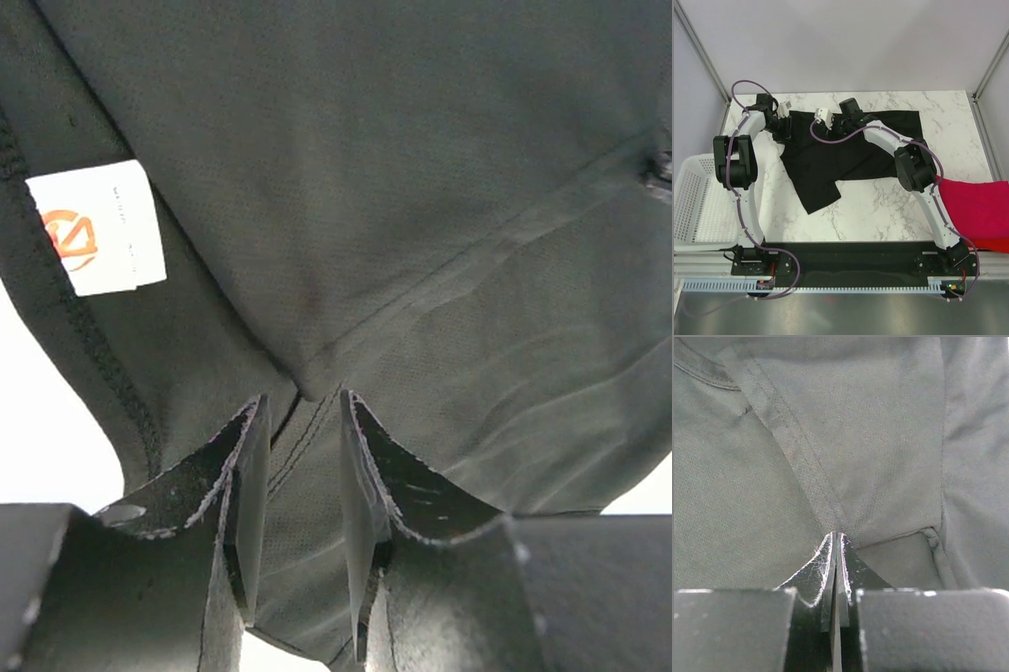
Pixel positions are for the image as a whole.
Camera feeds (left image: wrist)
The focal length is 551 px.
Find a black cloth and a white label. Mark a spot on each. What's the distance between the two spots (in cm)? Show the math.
Black cloth: at (412, 212), depth ≈ 16.9 cm
White label: at (97, 227), depth ≈ 13.0 cm
Gap across the image ≈ 8.3 cm
Depth gap = 16.9 - 13.0 = 3.9 cm
Distance = sqrt(gap across the image^2 + depth gap^2) = sqrt(8.3^2 + 3.9^2) = 9.2 cm
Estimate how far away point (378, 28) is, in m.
0.140
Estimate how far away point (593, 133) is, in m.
0.189
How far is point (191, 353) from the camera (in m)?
0.157
